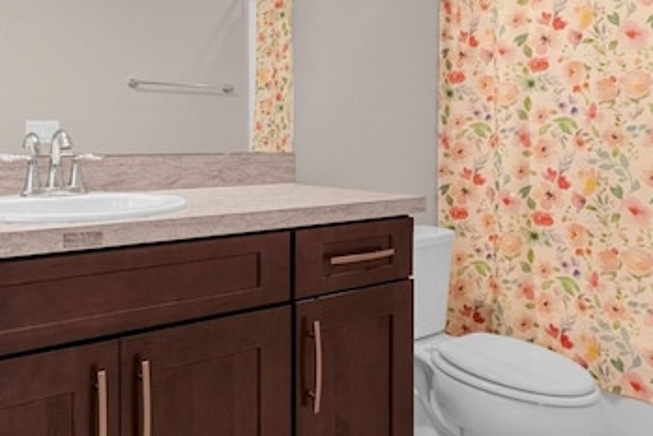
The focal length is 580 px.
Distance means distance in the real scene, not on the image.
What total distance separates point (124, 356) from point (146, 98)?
843 mm

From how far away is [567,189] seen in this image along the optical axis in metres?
2.08

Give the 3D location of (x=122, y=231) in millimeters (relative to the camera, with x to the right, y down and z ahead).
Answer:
(-364, 23, 1011)

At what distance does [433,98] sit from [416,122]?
0.14 metres

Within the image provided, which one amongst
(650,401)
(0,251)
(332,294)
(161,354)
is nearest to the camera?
(0,251)

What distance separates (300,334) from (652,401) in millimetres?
1267

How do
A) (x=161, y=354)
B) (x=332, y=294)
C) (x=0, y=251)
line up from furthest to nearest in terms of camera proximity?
(x=332, y=294)
(x=161, y=354)
(x=0, y=251)

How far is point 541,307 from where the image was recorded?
86.8 inches

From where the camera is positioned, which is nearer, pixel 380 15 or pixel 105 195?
pixel 105 195

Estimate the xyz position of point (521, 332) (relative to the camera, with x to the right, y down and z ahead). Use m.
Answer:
(0.68, 0.40, 2.27)

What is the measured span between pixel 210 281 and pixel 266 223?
0.56 feet

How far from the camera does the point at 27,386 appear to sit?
940 mm

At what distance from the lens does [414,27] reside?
223cm

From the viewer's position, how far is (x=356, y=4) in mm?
2030

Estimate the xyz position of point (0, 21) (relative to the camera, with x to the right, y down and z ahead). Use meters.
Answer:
(-0.83, -0.50, 1.36)

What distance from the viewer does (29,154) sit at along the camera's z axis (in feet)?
4.64

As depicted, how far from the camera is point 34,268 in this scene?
924 mm

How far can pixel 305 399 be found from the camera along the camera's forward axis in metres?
1.35

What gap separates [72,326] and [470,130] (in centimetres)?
172

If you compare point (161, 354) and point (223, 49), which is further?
point (223, 49)

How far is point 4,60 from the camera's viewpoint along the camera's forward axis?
1.38 metres

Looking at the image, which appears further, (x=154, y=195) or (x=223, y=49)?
(x=223, y=49)

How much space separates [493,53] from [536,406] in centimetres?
123
